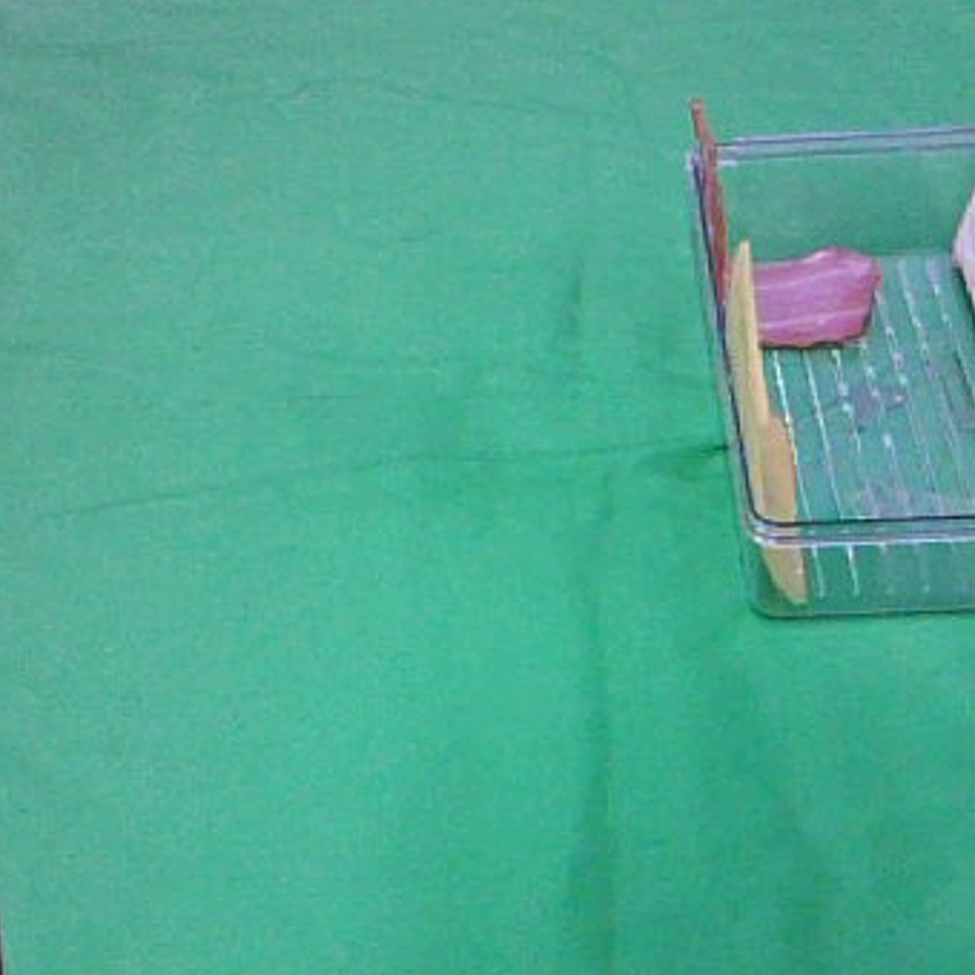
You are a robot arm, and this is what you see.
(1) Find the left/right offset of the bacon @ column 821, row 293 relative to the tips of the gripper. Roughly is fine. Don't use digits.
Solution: Ten centimetres to the right
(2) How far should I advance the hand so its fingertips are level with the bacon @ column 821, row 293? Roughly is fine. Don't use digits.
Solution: Forty-two centimetres
